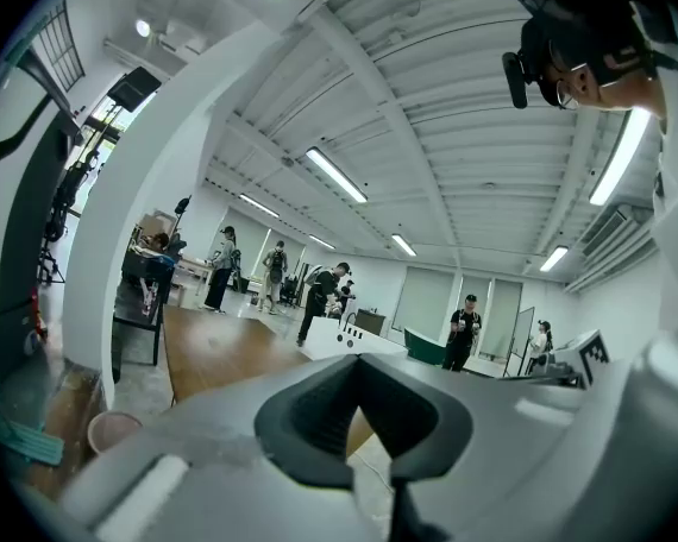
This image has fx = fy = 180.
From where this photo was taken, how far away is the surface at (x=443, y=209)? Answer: 92.1 inches
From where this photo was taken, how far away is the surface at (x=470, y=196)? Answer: 79.7 inches
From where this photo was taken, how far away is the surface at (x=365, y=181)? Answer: 103.5 inches
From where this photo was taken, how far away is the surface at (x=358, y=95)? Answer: 51.7 inches
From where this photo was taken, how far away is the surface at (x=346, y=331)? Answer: 97.6 inches
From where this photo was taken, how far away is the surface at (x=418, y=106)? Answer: 47.9 inches
